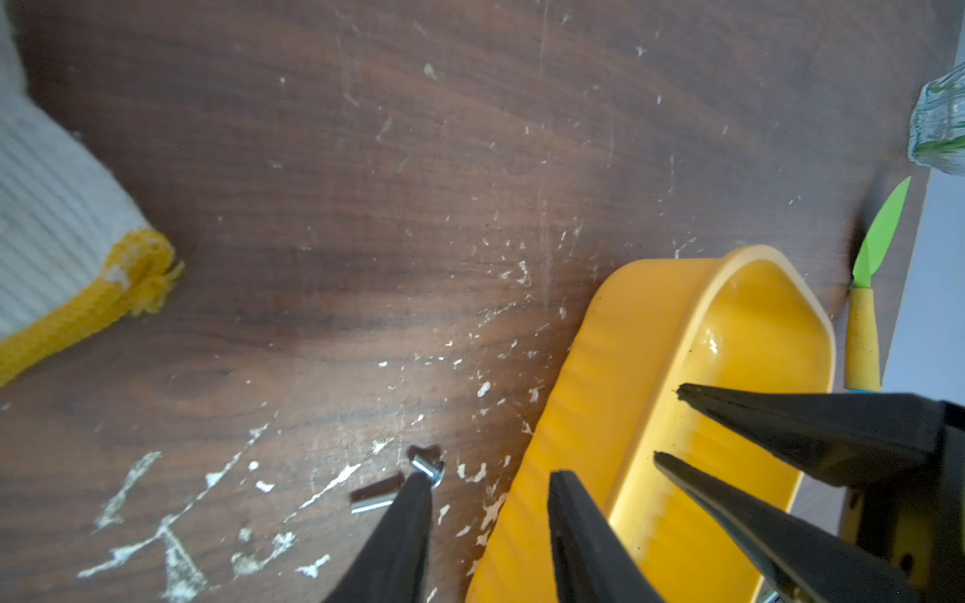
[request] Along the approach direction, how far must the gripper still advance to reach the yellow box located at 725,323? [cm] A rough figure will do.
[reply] To be level with the yellow box located at 725,323, the gripper must still advance 13 centimetres.
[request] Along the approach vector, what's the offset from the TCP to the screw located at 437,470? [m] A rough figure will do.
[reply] Only counting the approach direction, the screw located at 437,470 is forward of the fingertip plane by 0.04 metres.
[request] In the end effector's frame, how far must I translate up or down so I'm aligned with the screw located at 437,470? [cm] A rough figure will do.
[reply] In the tool frame, the vertical correction needed to align with the screw located at 437,470 is 5 centimetres down.
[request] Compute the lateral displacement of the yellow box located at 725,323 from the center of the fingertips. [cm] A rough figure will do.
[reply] The horizontal offset in the image from the tool tip to the yellow box located at 725,323 is 16 centimetres to the right.
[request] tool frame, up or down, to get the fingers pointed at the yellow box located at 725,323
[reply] To aim directly at the yellow box located at 725,323, the end effector must shift, in its own frame, down.
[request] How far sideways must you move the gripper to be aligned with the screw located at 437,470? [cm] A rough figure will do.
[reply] Centering the tool tip on the screw located at 437,470 calls for a sideways translation of 2 centimetres to the left.
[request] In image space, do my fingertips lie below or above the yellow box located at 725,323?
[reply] The fingertips appear below the yellow box located at 725,323 in the image.
